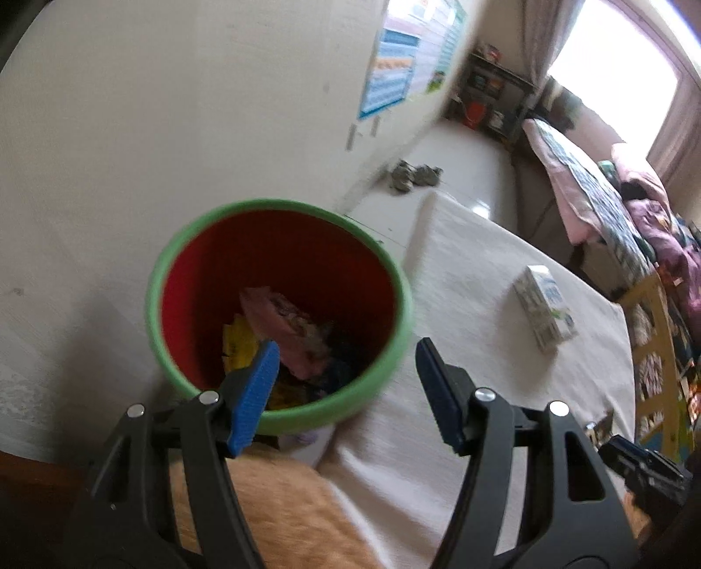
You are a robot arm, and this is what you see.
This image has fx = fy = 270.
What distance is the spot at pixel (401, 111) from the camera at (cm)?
97.5 centimeters
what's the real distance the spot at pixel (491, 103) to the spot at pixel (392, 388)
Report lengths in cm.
283.5 centimeters
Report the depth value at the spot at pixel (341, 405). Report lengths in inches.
6.6 inches
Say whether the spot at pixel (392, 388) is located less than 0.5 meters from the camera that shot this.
yes
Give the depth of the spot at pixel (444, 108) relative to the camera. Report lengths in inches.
73.0 inches
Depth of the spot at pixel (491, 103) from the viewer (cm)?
197.3 centimeters
